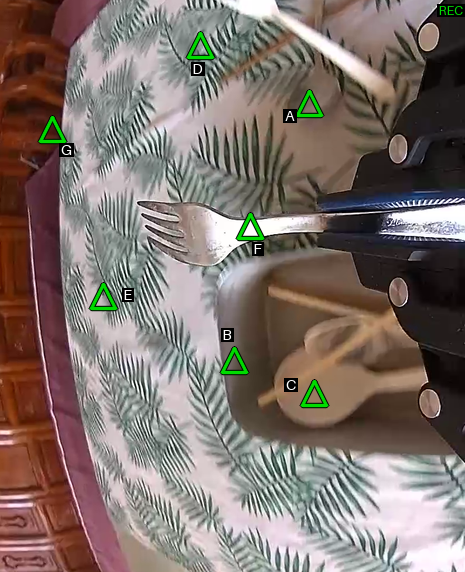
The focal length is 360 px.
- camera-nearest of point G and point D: point D
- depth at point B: 25.1 cm
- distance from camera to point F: 13.5 cm
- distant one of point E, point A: point E
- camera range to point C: 22.9 cm
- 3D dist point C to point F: 14.2 cm
